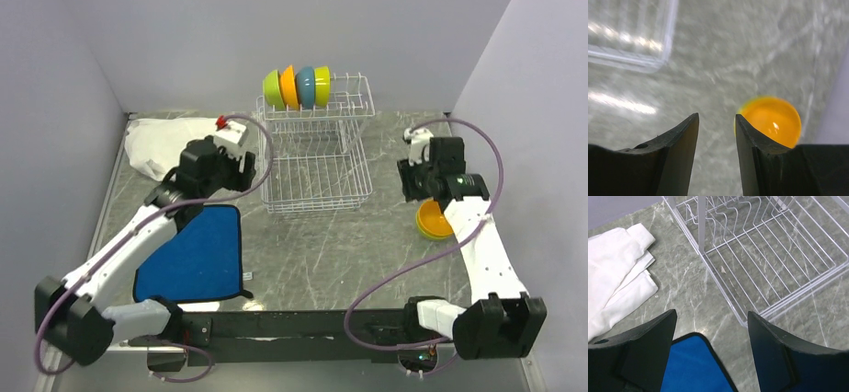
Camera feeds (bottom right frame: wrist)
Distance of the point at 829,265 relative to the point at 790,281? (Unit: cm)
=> 11.3
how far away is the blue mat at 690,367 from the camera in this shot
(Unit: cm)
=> 34.1
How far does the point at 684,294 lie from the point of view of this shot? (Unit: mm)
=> 391
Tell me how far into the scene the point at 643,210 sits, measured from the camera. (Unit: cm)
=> 46.4
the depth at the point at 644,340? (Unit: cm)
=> 8.7
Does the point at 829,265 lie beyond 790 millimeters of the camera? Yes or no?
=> No.
